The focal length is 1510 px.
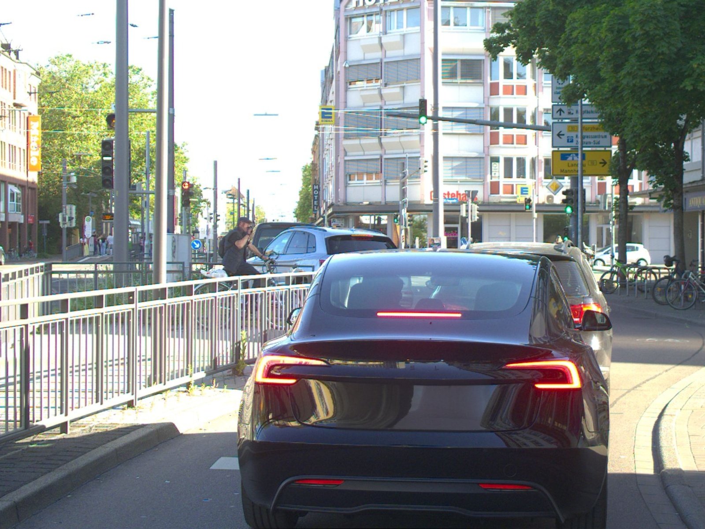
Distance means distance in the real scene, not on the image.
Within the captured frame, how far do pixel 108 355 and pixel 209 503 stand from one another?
8.60ft

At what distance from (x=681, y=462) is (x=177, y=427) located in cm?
359

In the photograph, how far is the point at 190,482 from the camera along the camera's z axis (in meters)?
9.33

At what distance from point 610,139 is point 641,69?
69.4 feet

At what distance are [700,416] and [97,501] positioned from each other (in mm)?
6138

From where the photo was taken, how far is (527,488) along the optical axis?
6.83 meters

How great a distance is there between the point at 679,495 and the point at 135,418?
14.1ft

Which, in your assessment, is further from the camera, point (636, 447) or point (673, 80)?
point (673, 80)

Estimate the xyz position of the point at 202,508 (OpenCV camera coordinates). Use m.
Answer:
(-0.84, 1.37, 8.52)

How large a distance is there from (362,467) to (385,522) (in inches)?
10.9

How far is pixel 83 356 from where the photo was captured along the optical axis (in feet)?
34.3

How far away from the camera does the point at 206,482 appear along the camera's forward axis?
928 centimetres

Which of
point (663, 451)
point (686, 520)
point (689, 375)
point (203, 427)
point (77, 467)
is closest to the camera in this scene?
point (686, 520)

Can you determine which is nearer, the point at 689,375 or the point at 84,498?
the point at 84,498

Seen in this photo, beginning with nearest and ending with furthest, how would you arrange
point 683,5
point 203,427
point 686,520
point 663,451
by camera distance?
point 686,520, point 663,451, point 203,427, point 683,5

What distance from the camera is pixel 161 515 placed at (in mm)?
8296

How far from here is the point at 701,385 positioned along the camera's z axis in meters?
15.5

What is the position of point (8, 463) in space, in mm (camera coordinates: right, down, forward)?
(-2110, 1209, 9275)

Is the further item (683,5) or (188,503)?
(683,5)

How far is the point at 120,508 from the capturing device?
844cm

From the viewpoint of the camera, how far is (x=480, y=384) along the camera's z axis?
22.1 ft

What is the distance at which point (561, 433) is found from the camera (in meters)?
6.86

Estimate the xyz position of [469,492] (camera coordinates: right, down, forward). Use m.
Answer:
(0.52, 1.01, 6.76)
